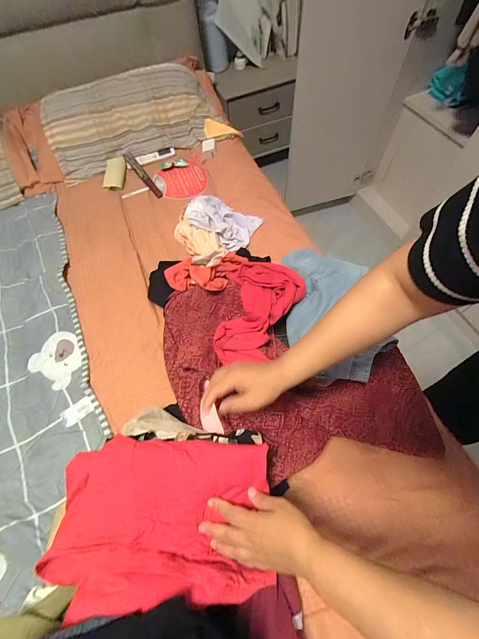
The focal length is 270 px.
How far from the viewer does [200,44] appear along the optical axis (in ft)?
4.422

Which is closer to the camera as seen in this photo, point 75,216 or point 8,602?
point 8,602

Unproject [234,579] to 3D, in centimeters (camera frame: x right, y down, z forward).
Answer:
(-0.7, 33.2, 34.5)

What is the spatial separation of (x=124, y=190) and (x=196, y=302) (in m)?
0.728

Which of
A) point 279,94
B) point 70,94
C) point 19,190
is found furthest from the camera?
point 279,94

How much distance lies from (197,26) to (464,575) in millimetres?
2079

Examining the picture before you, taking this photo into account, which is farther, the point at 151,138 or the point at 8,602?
the point at 151,138

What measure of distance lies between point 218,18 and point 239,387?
6.282 ft

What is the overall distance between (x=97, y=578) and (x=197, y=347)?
358 millimetres

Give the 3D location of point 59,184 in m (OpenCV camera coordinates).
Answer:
(-0.711, -0.533, 1.072)

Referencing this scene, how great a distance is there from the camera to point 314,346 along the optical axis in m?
0.366

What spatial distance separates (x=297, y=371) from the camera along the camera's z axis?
1.215 feet

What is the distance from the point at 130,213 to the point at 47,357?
1.827ft

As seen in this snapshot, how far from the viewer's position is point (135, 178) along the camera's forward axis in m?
1.067

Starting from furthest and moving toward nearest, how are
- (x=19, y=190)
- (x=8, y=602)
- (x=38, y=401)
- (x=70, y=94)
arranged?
1. (x=70, y=94)
2. (x=19, y=190)
3. (x=38, y=401)
4. (x=8, y=602)

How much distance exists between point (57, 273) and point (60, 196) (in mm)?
420

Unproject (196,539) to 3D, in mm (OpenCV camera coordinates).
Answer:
(-60, 310, 382)

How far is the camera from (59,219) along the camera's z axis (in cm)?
97.8

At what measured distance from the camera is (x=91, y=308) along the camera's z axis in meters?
0.788

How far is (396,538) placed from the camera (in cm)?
50.9

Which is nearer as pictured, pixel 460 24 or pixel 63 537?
pixel 63 537

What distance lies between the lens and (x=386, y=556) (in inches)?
19.59

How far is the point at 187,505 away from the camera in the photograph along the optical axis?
14.96 inches
